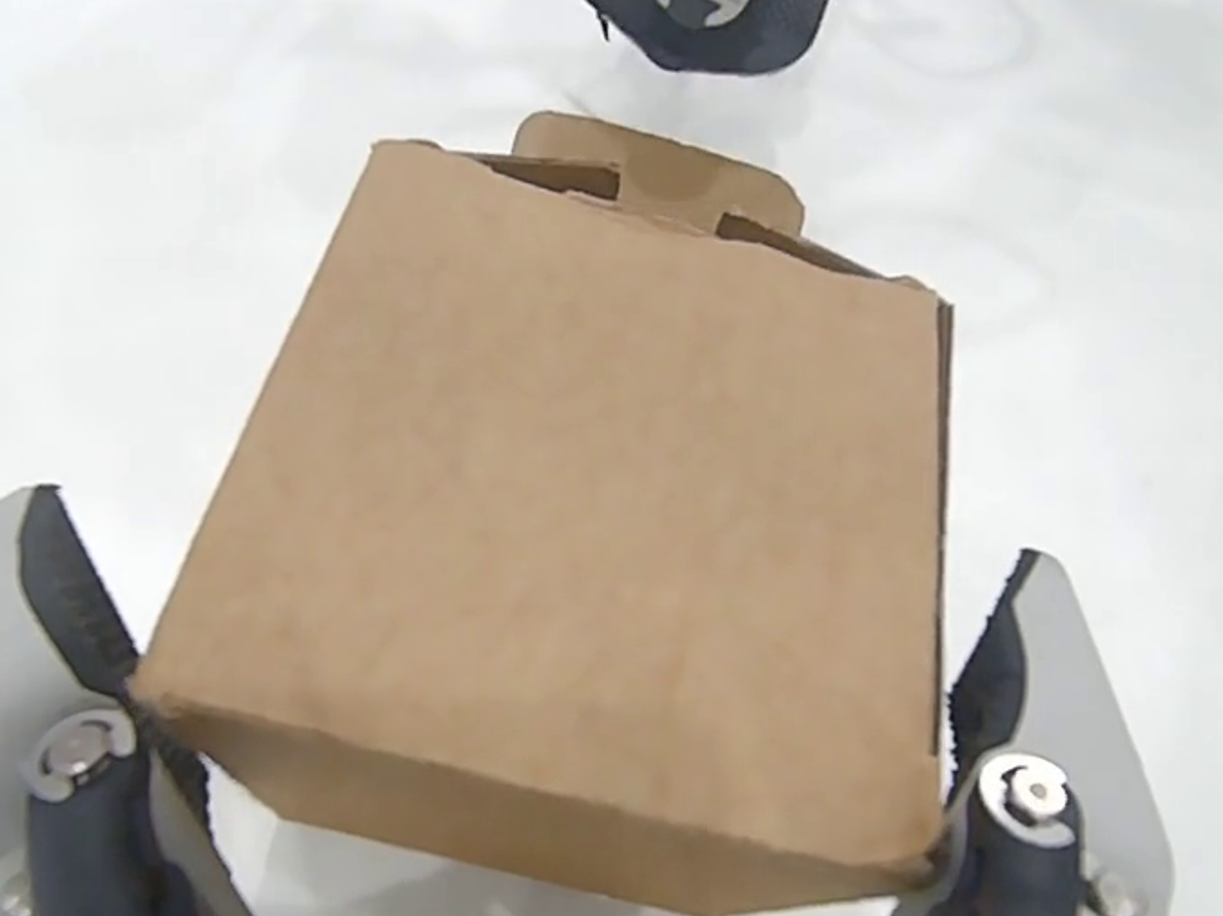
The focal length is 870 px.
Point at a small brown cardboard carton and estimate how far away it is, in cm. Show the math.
Pixel: (587, 526)
Opposite edges: (247, 424), (944, 591)
Size in pixels = √((944 − 247)² + (591 − 424)²) = 717 px
Physical size ≈ 8.0 cm
Depth = focal length × physical size / size in pixels = 870 × 8.0 / 717 = 9.7 cm
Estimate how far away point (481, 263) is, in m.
0.111
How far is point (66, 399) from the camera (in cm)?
18.0
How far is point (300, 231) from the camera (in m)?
0.208
